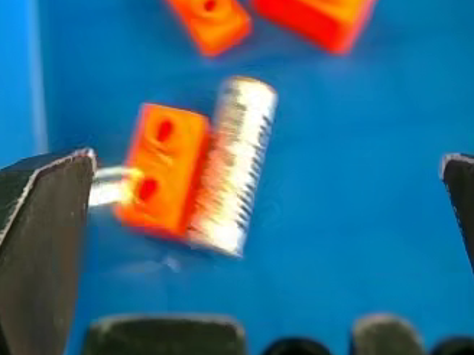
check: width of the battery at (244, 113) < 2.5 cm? Yes
